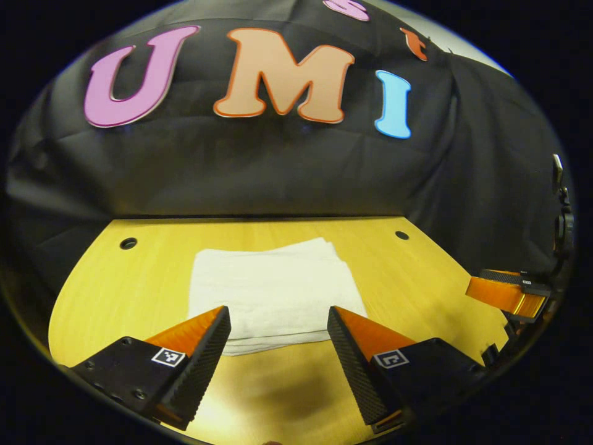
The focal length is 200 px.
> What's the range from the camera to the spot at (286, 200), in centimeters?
About 49.4 cm
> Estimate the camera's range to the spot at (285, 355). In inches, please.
About 8.2 in
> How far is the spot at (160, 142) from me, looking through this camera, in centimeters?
About 30.9 cm
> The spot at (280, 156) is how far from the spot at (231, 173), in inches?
About 4.7 in
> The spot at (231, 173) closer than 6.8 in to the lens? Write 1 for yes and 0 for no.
0
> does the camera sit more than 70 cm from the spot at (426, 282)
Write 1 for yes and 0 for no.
0
